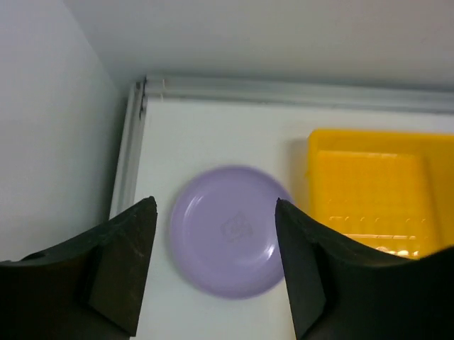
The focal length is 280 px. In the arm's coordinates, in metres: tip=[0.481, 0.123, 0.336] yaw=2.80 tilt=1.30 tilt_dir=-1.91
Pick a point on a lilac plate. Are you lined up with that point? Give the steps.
Lilac plate: pixel (224, 246)
Going straight down, the gripper lands at: (226, 265)
Gap right in the image ≈ -0.002 m
Gap up in the image ≈ 0.028 m
Image right, in the arm's axes = (cos(yaw), sin(yaw)) = (cos(2.80), sin(2.80)) = (-0.942, 0.335)
Image up, in the arm's axes = (-sin(yaw), cos(yaw)) = (-0.335, -0.942)
Move = gap right × image right + gap up × image up = -0.002 × (-0.942, 0.335) + 0.028 × (-0.335, -0.942) = (-0.007, -0.027) m
Target = tip + move = (0.481, 0.123) + (-0.007, -0.027) = (0.474, 0.096) m
Distance to move = √((-0.007)² + (-0.027)²) = 0.028 m
Lined up (within 0.02 m)? 0.028 ≥ 0.02, so no
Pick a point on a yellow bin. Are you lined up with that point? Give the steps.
Yellow bin: pixel (381, 185)
Going straight down, the gripper lands at: (226, 265)
Gap right in the image ≈ 0.264 m
Gap up in the image ≈ 0.124 m
Image right, in the arm's axes = (cos(yaw), sin(yaw)) = (cos(2.80), sin(2.80)) = (-0.942, 0.335)
Image up, in the arm's axes = (-sin(yaw), cos(yaw)) = (-0.335, -0.942)
Move = gap right × image right + gap up × image up = 0.264 × (-0.942, 0.335) + 0.124 × (-0.335, -0.942) = (-0.290, -0.028) m
Target = tip + move = (0.481, 0.123) + (-0.290, -0.028) = (0.191, 0.095) m
Distance to move = √((-0.290)² + (-0.028)²) = 0.291 m
Lined up (within 0.02 m)? 0.291 ≥ 0.02, so no
